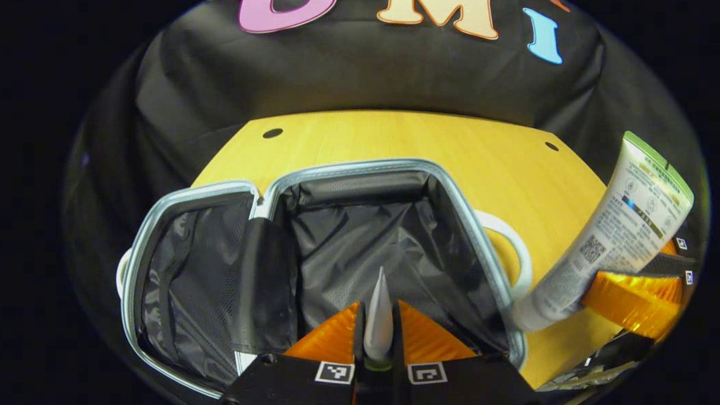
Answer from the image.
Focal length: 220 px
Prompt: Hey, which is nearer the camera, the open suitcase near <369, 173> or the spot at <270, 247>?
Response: the spot at <270, 247>

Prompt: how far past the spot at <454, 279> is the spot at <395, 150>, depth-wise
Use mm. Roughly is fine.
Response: about 229 millimeters

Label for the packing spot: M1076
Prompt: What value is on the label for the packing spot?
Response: The label for the packing spot is M1076.

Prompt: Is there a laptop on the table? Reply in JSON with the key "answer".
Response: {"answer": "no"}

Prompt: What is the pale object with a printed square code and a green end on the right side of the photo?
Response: It is a squeeze tube with printed text on it.

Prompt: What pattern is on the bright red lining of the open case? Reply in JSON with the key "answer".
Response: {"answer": "The lining is not bright red; it is black."}

